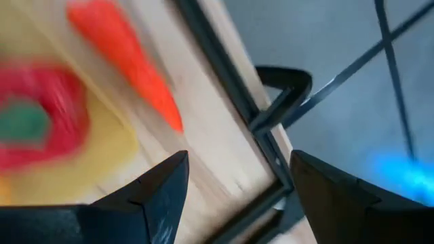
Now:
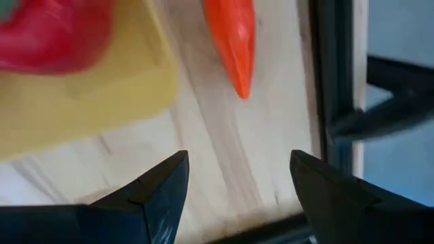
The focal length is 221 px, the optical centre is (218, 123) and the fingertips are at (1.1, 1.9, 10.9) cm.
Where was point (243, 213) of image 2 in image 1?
[220, 206]
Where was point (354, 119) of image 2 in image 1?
[264, 115]
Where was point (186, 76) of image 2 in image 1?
[146, 129]
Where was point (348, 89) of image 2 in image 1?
[249, 99]
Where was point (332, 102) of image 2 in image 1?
[244, 109]
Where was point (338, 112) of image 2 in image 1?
[250, 115]
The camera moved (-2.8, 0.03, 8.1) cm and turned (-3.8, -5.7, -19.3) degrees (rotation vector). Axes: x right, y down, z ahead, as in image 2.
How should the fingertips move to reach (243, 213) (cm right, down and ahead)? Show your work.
Match in image 1: (220, 206)
Lens distortion: small
Corrected for the turn = (220, 206) rotated by (3.8, 5.7, 19.3) degrees = (217, 190)
Disparity in x = 217 − 243 = -26 px
Pixels from centre = 217 − 218 = -1 px
Depth = (focal length × move right − pixels from centre × move ahead) ÷ disparity = (221 × (-2.8) − (-1) × 8.1) ÷ (-26) = (-618.8 − (-8.1)) ÷ (-26) = -610.7 ÷ (-26) = 23.5 cm
Right of the camera ≈ 2.8 cm
Down from the camera ≈ 9.7 cm
From the fingertips = (right, down, depth) − fingertips = (2.8, 9.7, 23.5) − (1.1, 1.9, 10.9) = (1.7, 7.8, 12.6) cm
Would closing now pinch that exact spot? no
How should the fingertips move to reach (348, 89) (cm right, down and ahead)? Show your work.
Match in image 1: (249, 99)
Lens distortion: small
Corrected for the turn = (249, 99) rotated by (3.8, 5.7, 19.3) degrees = (281, 99)
Disparity in x = 281 − 348 = -67 px
Pixels from centre = 281 − 218 = 63 px
Depth = (focal length × move right − pixels from centre × move ahead) ÷ disparity = (221 × (-2.8) − 63 × 8.1) ÷ (-67) = (-618.8 − 510.3) ÷ (-67) = -1129.1 ÷ (-67) = 16.9 cm
Right of the camera ≈ 10.1 cm
Down from the camera ≈ -2.6 cm
From the fingertips = (right, down, depth) − fingertips = (10.1, -2.6, 16.9) − (1.1, 1.9, 10.9) = (9.0, -4.5, 6.0) cm
Would closing now pinch that exact spot? no
